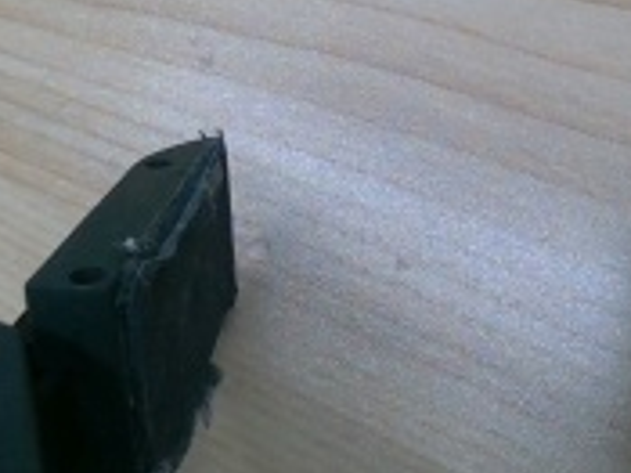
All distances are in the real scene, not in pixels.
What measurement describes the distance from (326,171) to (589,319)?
0.042 meters

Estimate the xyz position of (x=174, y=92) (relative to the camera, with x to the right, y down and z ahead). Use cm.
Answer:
(-2.1, -2.2, 12.2)

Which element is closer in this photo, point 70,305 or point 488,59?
point 70,305

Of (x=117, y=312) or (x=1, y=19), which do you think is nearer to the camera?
(x=117, y=312)

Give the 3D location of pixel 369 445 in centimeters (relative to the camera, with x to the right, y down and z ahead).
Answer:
(0.7, 2.5, 9.8)

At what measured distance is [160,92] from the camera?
122 mm

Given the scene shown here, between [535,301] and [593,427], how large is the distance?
1.7cm

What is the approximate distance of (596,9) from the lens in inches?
4.77

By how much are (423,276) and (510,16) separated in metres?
0.047

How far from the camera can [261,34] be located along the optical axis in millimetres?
125

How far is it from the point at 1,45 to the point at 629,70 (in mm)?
99

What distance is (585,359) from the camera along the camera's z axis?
99 millimetres

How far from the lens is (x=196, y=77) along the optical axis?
12.3 centimetres

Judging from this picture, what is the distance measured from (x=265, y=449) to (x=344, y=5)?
70 mm

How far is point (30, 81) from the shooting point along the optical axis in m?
0.126

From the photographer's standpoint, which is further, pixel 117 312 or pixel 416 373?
pixel 416 373

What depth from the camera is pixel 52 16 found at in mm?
130

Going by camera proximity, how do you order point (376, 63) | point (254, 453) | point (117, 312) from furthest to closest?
point (376, 63), point (254, 453), point (117, 312)

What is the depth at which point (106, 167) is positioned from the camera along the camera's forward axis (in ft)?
0.386

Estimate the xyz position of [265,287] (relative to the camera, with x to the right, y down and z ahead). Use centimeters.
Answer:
(-0.6, 0.7, 10.8)

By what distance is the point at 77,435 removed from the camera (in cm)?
7.0

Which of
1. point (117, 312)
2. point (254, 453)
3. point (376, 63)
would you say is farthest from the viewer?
point (376, 63)

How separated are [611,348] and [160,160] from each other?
0.061 meters
